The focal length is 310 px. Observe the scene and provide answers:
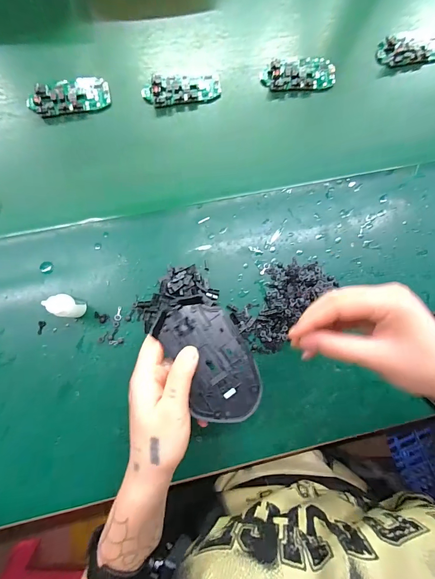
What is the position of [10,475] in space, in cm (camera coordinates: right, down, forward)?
(-21.9, 19.6, 32.2)

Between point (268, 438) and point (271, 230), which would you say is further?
point (271, 230)

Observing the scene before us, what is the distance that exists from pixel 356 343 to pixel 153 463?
0.602 feet

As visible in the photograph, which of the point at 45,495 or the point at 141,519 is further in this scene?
the point at 45,495

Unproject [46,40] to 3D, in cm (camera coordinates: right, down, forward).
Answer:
(-22.4, -32.7, 40.1)

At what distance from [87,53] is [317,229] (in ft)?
1.231

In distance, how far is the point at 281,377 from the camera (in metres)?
0.347

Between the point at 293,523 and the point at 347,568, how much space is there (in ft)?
0.198

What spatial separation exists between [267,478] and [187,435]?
0.654 feet

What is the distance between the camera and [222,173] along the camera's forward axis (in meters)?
0.410

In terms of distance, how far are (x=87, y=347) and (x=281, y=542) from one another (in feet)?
0.822

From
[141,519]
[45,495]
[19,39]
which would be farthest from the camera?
[19,39]

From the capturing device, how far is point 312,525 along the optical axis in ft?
0.852

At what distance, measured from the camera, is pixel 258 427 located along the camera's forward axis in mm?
334

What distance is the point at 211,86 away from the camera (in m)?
0.396

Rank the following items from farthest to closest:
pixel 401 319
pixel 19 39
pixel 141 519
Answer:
pixel 19 39, pixel 141 519, pixel 401 319

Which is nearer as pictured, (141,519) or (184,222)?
(141,519)

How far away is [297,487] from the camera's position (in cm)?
32.7

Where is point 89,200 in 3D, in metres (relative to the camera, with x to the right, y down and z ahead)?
(-0.163, -0.113, 0.388)

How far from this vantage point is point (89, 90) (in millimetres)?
382

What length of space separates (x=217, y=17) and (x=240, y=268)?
1.236 feet

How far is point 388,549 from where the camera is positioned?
0.212m

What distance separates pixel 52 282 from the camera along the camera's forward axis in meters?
0.341
